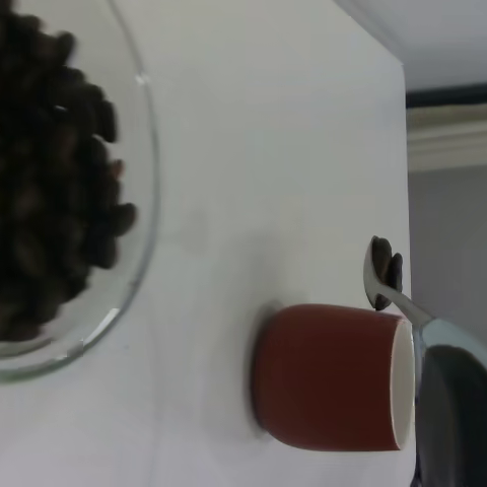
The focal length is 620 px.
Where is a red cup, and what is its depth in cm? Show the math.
Position in the image: (332, 377)
Edges: (329, 449), (337, 307)
Apparent size = sqrt((337 - 329)^2 + (449 - 307)^2) = 142 px
Real size ≈ 8.8 cm
Depth = focal length * real size / apparent size = 620 * 8.8 / 142 = 38.4 cm
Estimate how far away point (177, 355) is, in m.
0.313
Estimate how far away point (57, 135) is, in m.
0.134
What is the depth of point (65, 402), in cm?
24.0
